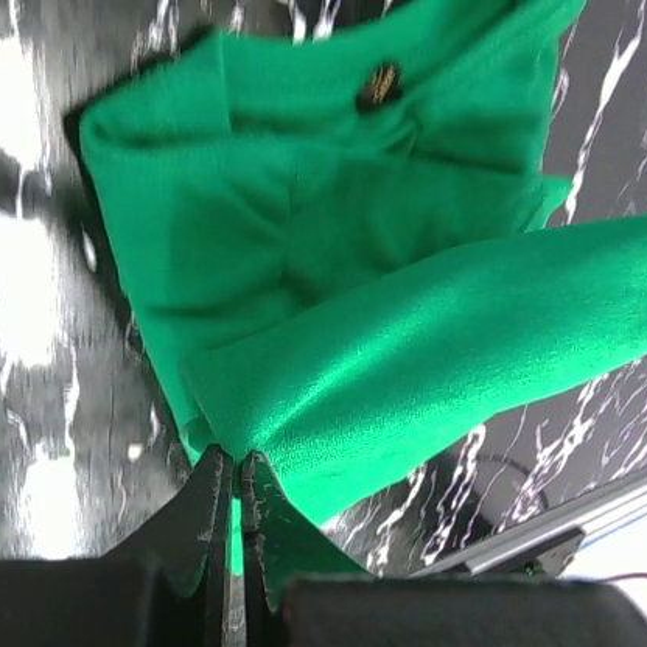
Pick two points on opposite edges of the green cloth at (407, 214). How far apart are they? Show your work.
True size ≈ 13.8 cm
Endpoints: (319, 42), (507, 408)
Size in the image = sqrt((507 - 319)^2 + (408 - 42)^2) = 411 px
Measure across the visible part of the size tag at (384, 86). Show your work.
True size ≈ 1.9 cm
Endpoints: (366, 111), (399, 68)
Size in the image = sqrt((399 - 366)^2 + (111 - 68)^2) = 54 px
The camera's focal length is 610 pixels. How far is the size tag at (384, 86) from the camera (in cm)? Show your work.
Depth = focal length * true size / size in the image = 610 * 1.9 / 54 = 21.5 cm
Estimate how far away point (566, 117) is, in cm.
28.7
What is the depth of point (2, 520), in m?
0.251
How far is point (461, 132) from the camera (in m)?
0.249
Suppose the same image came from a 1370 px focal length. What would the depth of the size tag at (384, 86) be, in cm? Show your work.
Depth = focal length * true size / size in the image = 1370 * 1.9 / 54 = 48.2 cm
